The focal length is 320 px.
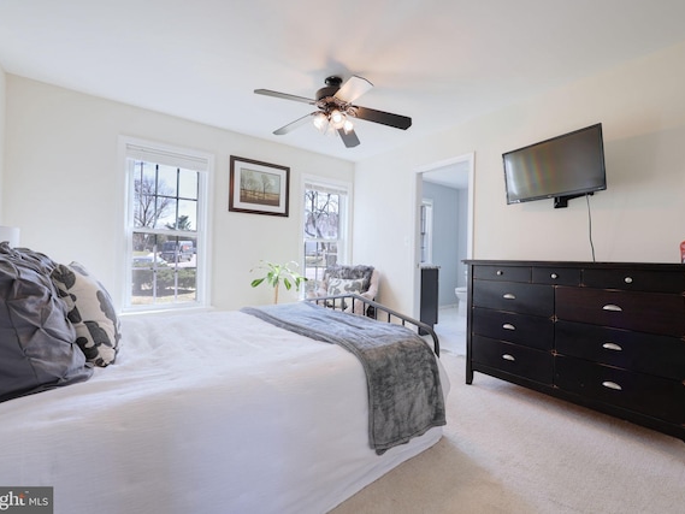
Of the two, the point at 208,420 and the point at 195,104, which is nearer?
the point at 208,420

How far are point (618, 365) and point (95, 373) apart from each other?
2.67m

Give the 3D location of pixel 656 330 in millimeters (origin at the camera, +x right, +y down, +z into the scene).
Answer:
(1763, 412, 1722)

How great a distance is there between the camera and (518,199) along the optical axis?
9.00ft

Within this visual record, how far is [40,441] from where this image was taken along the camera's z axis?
867mm

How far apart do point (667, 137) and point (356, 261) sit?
3.52 meters

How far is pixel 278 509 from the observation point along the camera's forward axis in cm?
122

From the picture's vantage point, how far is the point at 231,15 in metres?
1.98

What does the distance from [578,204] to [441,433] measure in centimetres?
209

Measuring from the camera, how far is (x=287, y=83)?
8.96 feet

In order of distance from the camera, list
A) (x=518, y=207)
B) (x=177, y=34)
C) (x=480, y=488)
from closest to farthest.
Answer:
1. (x=480, y=488)
2. (x=177, y=34)
3. (x=518, y=207)

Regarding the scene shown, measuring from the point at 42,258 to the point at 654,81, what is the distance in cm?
380

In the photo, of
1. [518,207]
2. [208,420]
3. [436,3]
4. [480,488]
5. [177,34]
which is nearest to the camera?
[208,420]

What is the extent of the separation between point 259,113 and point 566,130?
9.38 ft

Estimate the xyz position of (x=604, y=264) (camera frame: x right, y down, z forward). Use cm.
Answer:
(163, 5, 192)

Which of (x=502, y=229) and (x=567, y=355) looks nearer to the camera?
(x=567, y=355)

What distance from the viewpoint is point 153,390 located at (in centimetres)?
108

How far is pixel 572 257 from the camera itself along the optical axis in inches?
100

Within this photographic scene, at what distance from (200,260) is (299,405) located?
9.65ft

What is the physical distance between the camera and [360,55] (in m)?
2.28

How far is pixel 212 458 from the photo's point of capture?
1056mm

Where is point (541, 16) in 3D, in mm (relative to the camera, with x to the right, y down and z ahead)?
(1191, -1439, 1867)

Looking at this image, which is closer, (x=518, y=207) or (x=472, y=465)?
(x=472, y=465)
